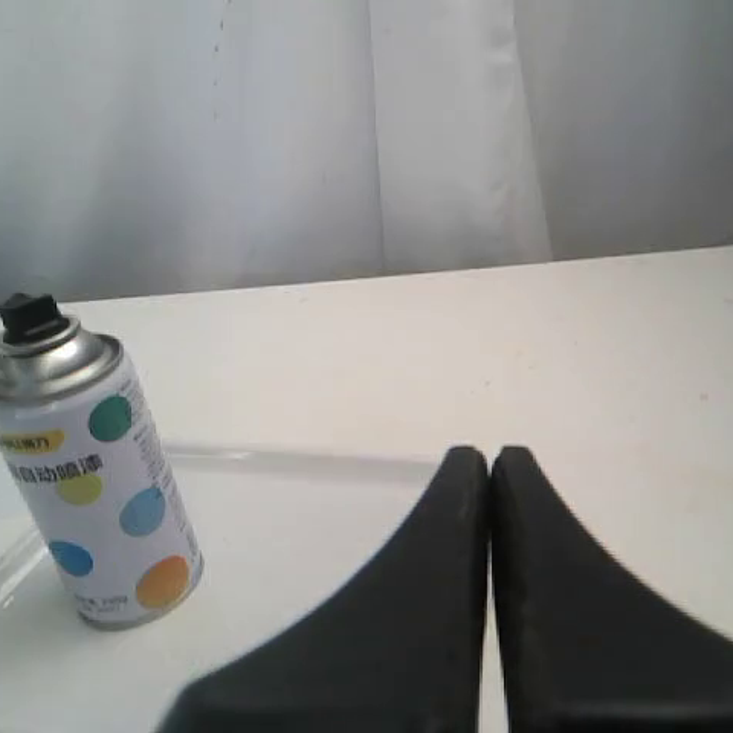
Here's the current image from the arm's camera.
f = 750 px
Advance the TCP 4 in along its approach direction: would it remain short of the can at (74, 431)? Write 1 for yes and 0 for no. 1
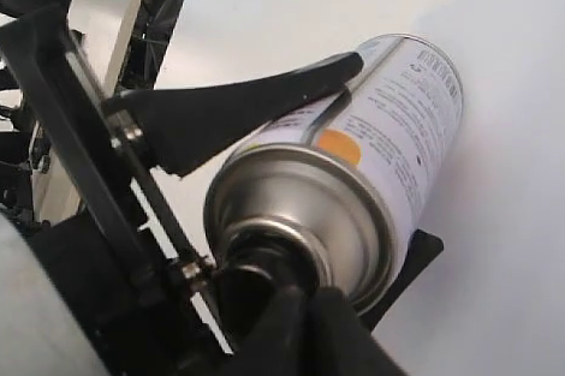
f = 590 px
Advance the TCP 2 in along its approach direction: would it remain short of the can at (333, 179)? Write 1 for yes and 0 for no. 0
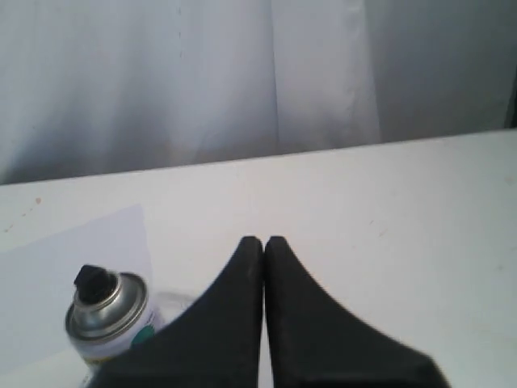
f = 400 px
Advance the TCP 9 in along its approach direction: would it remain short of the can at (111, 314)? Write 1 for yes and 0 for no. 0
